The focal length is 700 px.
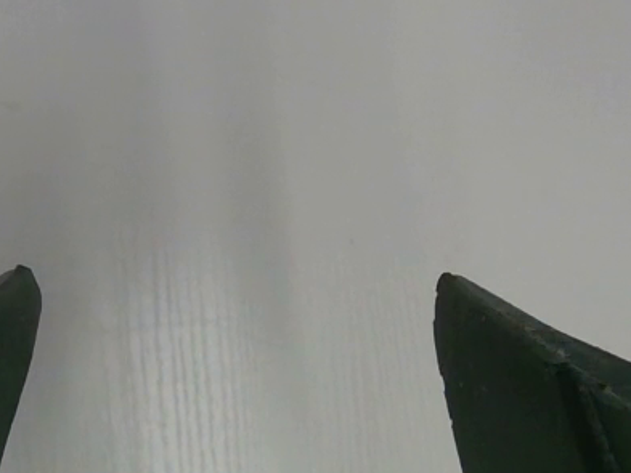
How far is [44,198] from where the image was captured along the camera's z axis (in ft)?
0.832

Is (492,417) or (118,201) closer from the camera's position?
(492,417)

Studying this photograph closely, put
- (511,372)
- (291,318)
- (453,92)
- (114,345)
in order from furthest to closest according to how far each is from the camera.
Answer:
(453,92) > (291,318) > (114,345) > (511,372)

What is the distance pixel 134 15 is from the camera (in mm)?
279

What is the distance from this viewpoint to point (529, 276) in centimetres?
36.6

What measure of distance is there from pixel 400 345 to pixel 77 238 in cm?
15.3

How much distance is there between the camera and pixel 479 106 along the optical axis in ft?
1.194

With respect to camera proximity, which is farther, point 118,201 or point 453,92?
point 453,92

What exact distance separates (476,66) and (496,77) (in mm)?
14

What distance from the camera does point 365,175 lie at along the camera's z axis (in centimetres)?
32.5

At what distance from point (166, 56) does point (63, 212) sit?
7.9 centimetres

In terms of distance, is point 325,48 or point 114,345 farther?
point 325,48

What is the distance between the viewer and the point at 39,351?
247 mm

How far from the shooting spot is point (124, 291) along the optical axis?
26.4cm

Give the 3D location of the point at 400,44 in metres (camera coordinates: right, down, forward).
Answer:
(0.041, -0.095, 0.344)

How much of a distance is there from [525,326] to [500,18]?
0.300 m

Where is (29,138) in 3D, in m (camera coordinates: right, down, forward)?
(-0.109, -0.037, 0.253)

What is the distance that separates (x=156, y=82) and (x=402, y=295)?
0.147 meters

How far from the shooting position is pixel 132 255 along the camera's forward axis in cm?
26.8

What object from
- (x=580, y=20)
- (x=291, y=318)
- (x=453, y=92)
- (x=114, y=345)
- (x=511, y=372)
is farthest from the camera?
(x=580, y=20)

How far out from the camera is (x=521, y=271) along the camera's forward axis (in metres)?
0.364

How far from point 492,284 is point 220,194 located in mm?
147

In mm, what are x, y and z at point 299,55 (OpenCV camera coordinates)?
(-8, -83, 316)
